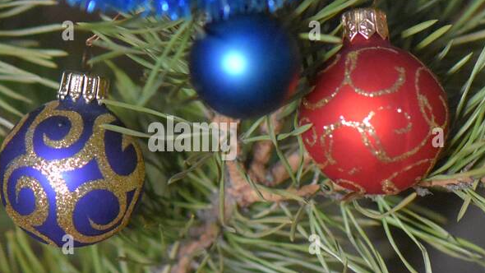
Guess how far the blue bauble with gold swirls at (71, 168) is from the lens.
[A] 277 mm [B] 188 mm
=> A
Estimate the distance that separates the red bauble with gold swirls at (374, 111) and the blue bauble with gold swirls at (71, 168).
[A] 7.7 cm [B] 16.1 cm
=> A
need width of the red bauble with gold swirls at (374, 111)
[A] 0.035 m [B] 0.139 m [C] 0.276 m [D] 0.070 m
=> A
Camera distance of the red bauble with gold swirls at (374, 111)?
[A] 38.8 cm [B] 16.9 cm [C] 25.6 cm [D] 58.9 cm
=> C
